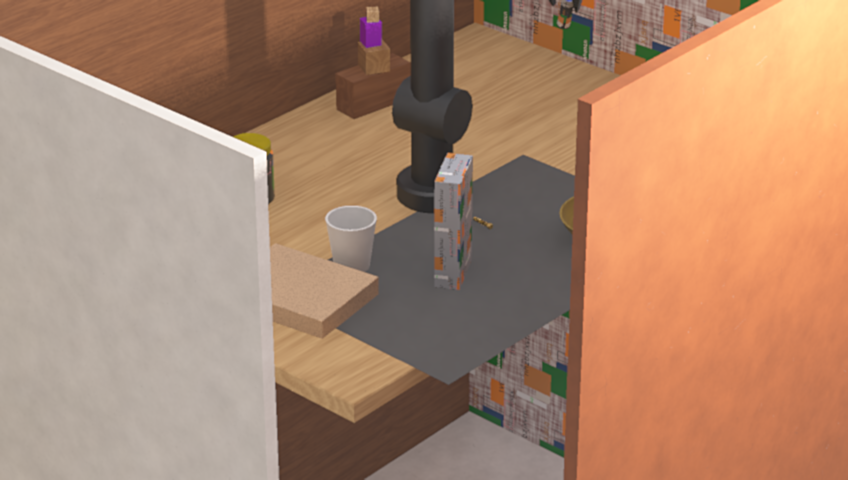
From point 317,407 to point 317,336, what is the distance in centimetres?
95.1

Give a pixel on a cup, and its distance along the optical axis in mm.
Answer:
[351,236], 3215 mm

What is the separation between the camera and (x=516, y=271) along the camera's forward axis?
3266mm

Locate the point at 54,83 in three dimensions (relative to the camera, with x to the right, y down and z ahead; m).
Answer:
(-0.464, -0.196, 2.849)

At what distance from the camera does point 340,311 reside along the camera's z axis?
10.269 ft

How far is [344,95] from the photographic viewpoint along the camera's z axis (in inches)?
145.02

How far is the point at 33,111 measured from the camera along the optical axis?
2.90m

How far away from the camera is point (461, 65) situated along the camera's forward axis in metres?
3.86

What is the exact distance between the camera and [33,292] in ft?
10.07

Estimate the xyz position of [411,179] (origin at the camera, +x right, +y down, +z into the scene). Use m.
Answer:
(-0.019, -0.092, 3.434)

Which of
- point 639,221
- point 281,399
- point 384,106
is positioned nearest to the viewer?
point 639,221

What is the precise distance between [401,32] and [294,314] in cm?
89.0

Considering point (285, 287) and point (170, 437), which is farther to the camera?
point (285, 287)

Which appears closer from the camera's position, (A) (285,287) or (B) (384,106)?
(A) (285,287)

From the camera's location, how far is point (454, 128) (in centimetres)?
336.3

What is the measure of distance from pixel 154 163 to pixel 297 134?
2.893ft

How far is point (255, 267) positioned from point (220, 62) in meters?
0.90

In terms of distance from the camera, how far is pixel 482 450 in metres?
4.32
